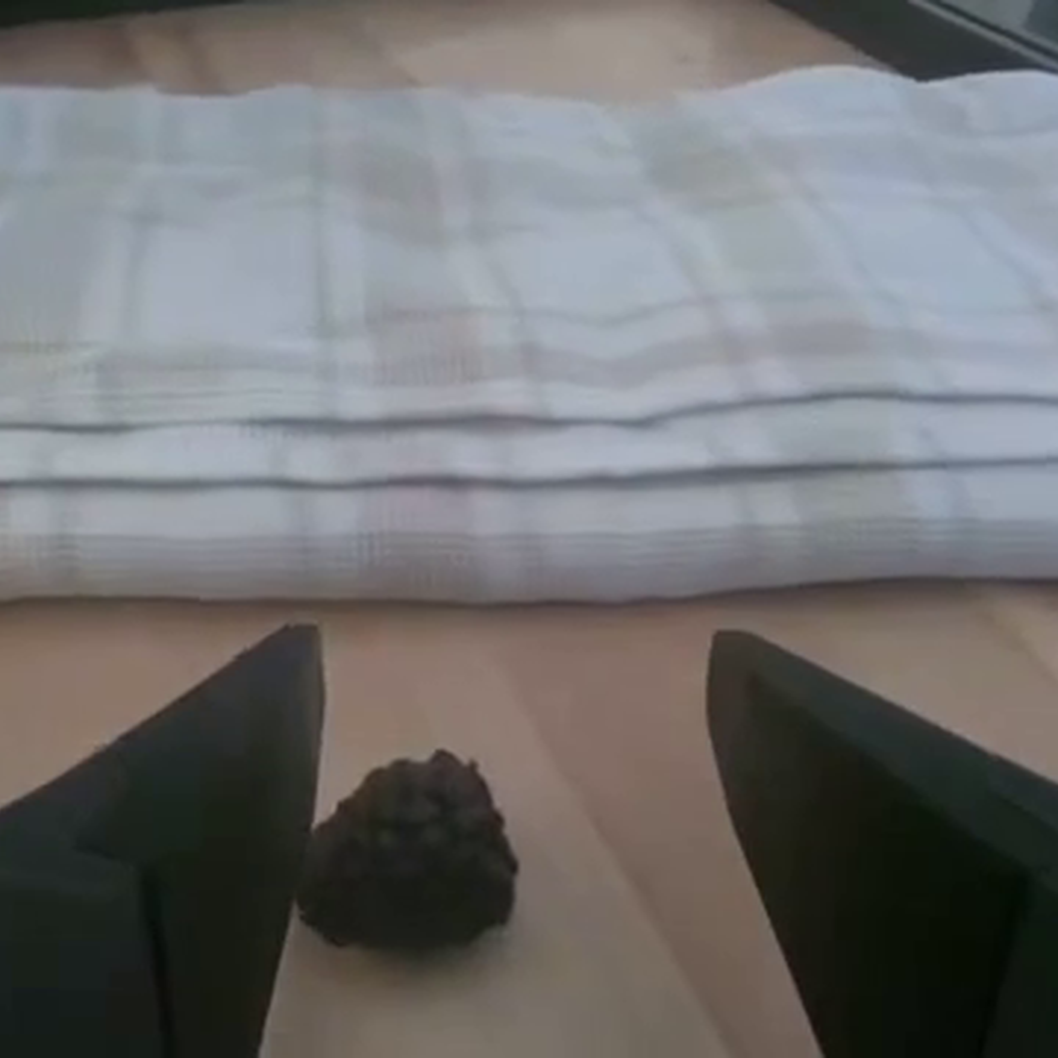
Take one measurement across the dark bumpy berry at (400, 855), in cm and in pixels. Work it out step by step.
Actual size: about 2.3 cm
Opposite edges: (379, 769), (425, 955)
Apparent size = sqrt((425 - 379)^2 + (955 - 769)^2) = 192 px
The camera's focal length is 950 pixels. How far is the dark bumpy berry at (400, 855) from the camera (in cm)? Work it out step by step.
Distance from the camera = focal length * actual size / apparent size = 950 * 2.3 / 192 = 11.4 cm
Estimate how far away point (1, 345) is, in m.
0.17
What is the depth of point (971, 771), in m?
0.07
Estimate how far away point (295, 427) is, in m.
0.16
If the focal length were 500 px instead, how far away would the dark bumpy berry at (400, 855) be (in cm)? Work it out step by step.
Distance from the camera = focal length * actual size / apparent size = 500 * 2.3 / 192 = 6.0 cm
